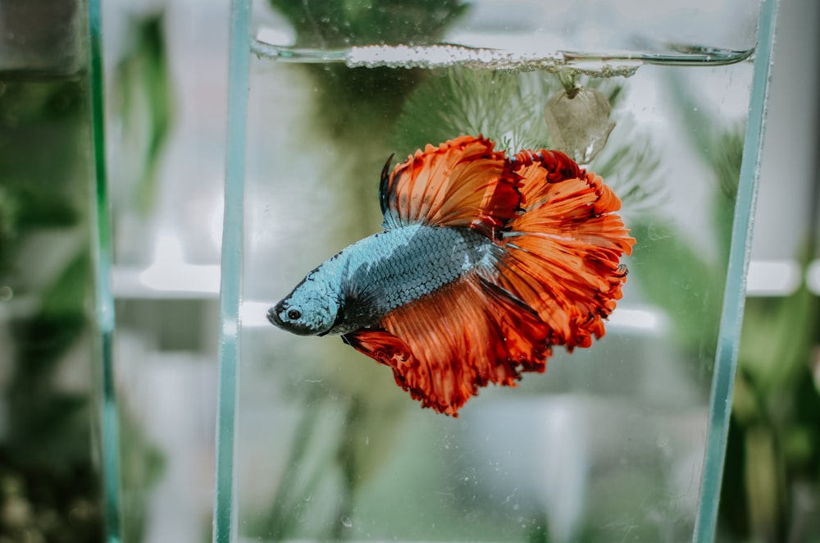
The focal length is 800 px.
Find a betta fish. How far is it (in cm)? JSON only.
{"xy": [471, 271], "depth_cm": 13.3}
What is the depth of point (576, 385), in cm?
14.7
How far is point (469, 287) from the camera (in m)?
0.134
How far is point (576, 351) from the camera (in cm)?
14.5
